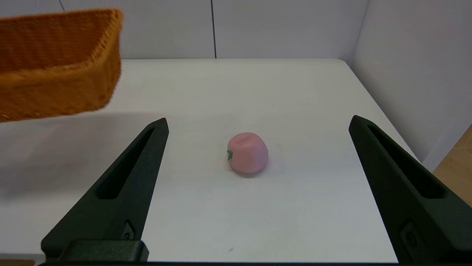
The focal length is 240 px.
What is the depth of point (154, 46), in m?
0.667
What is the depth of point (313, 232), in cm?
28.1
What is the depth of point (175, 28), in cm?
63.2
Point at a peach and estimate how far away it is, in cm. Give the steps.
Location: (248, 152)
Endpoints: (247, 132), (247, 173)
Size in the image = 173 - 132 = 41 px
Physical size ~ 5.7 cm
Distance = focal length * physical size / size in the image = 240 * 5.7 / 41 = 33.4 cm
